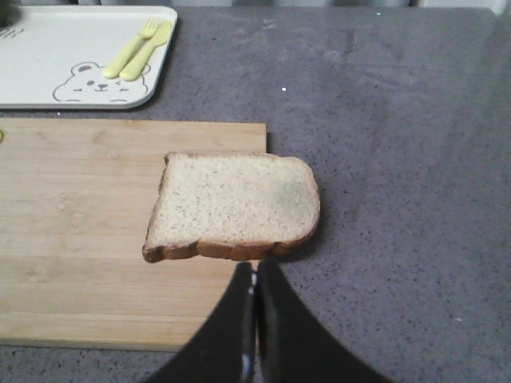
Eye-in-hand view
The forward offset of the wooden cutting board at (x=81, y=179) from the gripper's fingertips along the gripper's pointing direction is 246 mm.
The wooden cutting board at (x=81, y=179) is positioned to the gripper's left.
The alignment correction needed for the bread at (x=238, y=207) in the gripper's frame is 17 mm to the left and 61 mm down.
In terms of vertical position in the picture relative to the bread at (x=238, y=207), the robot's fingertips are further down.
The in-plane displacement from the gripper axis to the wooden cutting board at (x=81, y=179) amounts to 165 mm to the left and 55 mm down.
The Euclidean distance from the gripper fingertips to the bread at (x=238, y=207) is 207 mm.
